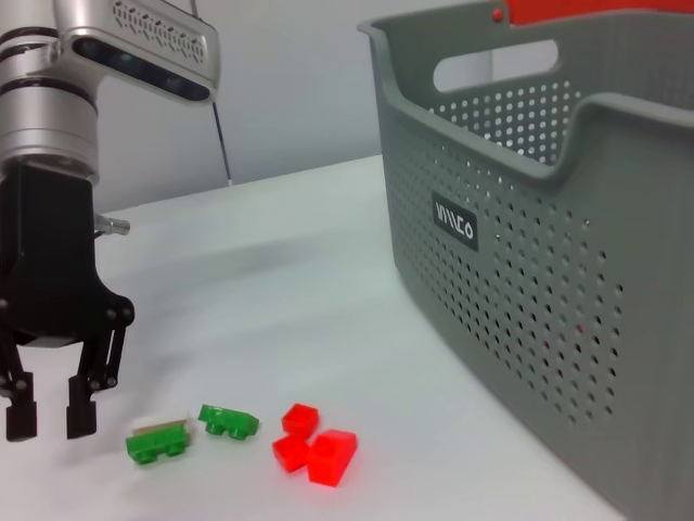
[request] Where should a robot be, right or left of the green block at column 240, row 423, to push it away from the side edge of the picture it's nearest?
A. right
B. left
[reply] B
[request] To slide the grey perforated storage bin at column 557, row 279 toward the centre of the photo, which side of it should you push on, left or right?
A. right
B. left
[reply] A
